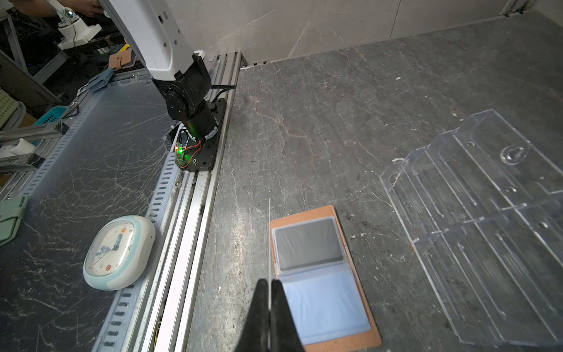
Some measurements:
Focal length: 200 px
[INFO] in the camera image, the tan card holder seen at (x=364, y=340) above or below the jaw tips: below
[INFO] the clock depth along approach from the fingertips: 157 mm
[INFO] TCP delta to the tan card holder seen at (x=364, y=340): 108 mm right / 165 mm down / 56 mm forward
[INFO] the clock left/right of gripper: left
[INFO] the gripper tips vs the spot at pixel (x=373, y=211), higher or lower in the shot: lower
